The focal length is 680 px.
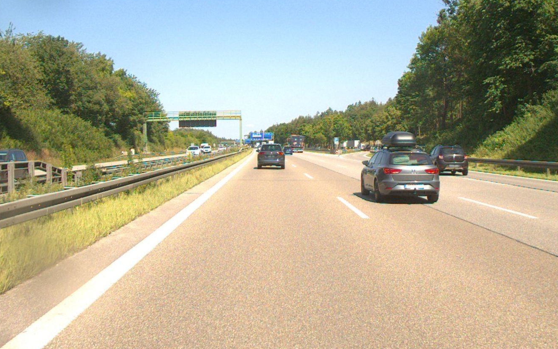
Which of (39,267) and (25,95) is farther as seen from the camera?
(25,95)

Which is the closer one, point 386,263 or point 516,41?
point 386,263

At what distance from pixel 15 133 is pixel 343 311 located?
79.7 m

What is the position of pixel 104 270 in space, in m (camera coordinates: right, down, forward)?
(-2.07, 1.08, 8.16)

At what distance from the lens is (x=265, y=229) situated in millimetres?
12315

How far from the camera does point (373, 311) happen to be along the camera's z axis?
6278mm

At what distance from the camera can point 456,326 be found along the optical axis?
5845 millimetres

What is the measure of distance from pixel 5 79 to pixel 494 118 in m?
48.1

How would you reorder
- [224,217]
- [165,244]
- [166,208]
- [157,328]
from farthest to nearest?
[166,208] → [224,217] → [165,244] → [157,328]

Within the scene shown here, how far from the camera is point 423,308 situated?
6.45 meters

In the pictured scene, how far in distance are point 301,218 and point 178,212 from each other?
9.20ft

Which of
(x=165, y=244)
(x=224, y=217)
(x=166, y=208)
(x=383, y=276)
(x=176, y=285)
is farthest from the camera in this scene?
(x=166, y=208)

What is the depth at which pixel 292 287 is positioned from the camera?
24.1 ft

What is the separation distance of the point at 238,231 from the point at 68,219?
2.84 m

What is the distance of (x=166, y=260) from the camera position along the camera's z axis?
8.94m

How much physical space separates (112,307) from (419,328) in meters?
2.75

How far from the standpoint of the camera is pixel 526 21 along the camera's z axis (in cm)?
5506

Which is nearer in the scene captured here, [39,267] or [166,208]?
[39,267]

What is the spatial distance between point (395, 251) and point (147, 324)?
4.95 m

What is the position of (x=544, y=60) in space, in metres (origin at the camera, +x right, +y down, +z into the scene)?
(21.70, -8.90, 55.16)

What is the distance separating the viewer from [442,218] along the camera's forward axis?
46.2 ft

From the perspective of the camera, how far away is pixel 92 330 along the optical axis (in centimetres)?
563

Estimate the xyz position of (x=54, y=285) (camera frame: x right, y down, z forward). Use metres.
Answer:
(-2.37, 1.12, 7.29)
